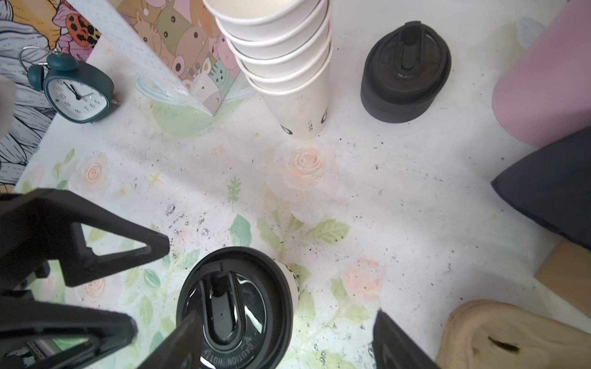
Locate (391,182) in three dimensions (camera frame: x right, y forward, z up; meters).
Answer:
(0.114, 0.267, 0.001)

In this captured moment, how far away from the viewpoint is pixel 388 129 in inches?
11.24

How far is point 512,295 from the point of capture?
8.59 inches

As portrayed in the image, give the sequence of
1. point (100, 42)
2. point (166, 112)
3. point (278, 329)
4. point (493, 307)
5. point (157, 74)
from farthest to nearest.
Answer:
point (100, 42)
point (166, 112)
point (157, 74)
point (493, 307)
point (278, 329)

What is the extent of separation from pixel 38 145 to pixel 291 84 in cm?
55.3

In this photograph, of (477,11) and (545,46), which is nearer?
(545,46)

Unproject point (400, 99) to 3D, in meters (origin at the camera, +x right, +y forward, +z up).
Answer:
(0.115, 0.251, 0.087)

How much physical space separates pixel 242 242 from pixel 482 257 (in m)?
0.27

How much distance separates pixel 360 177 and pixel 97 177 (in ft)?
1.41

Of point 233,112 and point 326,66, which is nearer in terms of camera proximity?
point 326,66

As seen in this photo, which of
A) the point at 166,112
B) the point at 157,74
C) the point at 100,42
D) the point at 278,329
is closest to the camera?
the point at 278,329

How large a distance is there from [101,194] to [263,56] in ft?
1.20

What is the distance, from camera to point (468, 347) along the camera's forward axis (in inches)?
6.96

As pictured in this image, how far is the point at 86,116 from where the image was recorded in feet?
1.26

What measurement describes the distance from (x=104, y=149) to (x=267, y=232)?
0.34 meters

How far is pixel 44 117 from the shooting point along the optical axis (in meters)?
0.45

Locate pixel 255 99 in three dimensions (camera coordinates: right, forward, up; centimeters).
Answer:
(-6.2, 33.8, 12.0)

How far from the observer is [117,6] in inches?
7.81

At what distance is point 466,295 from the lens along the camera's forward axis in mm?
224

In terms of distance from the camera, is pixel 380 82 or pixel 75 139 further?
pixel 75 139

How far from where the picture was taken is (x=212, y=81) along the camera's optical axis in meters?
0.32

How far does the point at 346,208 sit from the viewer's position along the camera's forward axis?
26.9cm

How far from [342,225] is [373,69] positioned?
16.9 centimetres
